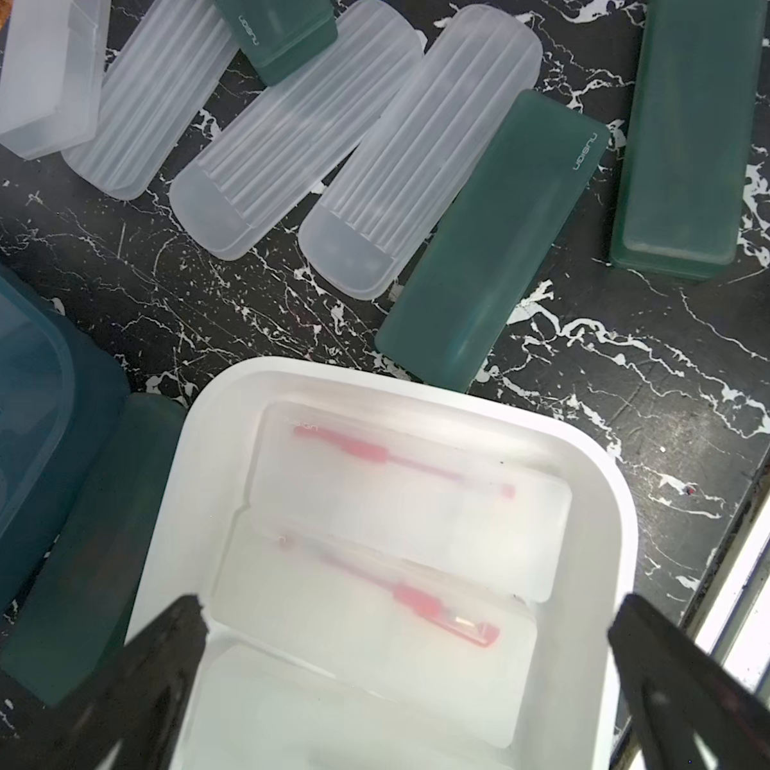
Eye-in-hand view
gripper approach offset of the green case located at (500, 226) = 234 mm.
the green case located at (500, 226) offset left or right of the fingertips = Right by 58 mm.
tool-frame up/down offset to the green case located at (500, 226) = Up by 42 mm.
